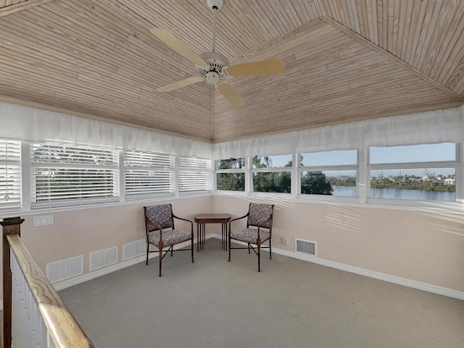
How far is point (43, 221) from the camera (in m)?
2.689
